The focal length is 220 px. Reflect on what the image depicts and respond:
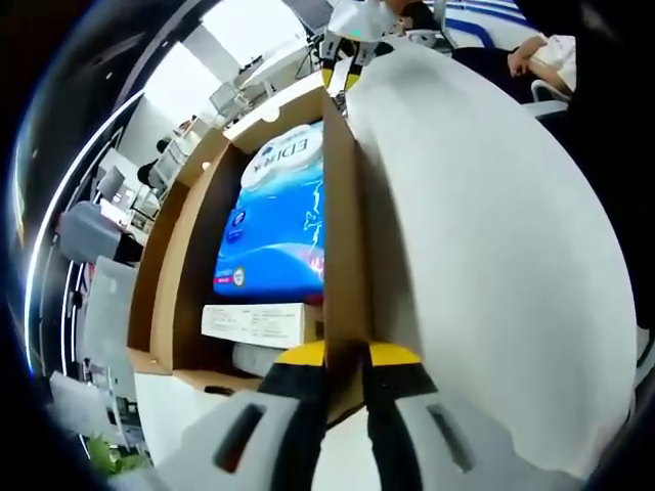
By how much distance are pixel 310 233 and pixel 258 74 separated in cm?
185.5

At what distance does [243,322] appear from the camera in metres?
0.13

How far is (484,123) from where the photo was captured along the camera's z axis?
18.5 cm

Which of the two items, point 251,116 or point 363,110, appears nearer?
point 363,110

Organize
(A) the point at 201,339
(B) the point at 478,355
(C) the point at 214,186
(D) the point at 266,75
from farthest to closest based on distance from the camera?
(D) the point at 266,75, (C) the point at 214,186, (A) the point at 201,339, (B) the point at 478,355

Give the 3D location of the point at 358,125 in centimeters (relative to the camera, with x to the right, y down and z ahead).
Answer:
(2.5, -17.9, 27.4)

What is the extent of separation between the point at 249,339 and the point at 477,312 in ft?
0.53

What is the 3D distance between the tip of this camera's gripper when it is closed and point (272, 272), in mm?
61

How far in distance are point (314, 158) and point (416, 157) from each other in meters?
0.11

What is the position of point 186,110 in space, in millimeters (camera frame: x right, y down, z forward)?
(-2672, -2390, 2410)

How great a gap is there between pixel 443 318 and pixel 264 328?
0.12 metres

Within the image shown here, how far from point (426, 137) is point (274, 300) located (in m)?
0.23

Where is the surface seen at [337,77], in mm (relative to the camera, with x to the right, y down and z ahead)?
(-11, -424, 407)

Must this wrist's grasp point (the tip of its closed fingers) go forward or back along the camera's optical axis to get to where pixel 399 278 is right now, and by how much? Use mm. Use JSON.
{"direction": "forward", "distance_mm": 45}

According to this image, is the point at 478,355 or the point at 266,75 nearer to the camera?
the point at 478,355

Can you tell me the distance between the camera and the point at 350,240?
0.458 feet

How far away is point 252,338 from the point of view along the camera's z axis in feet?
0.40

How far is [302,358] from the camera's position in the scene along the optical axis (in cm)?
8.7

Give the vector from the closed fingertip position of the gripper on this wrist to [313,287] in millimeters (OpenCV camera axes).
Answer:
(-15, -27, 6)

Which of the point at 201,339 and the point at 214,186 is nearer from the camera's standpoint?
the point at 201,339

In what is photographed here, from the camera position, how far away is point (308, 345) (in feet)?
0.32

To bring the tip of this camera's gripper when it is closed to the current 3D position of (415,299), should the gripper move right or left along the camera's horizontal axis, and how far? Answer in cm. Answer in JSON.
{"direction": "right", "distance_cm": 5.9}

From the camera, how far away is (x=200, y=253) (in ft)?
0.61

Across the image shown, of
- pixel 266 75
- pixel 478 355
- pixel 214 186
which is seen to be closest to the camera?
pixel 478 355

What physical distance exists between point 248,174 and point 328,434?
0.27 metres

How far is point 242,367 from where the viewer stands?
15.3 cm

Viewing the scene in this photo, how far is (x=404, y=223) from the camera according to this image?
0.19m
